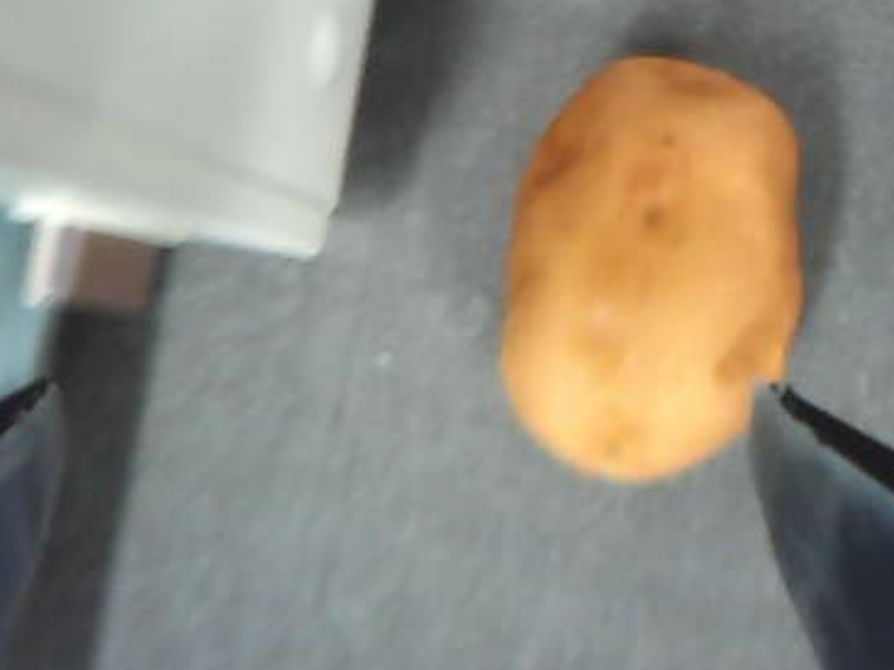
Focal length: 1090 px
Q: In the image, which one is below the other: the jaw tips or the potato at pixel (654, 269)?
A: the jaw tips
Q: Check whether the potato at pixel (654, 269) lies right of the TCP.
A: yes
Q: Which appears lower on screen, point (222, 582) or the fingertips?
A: point (222, 582)
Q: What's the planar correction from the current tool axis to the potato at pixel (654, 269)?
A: 4.8 cm right, 2.3 cm down
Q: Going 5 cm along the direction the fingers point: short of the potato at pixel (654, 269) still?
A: yes
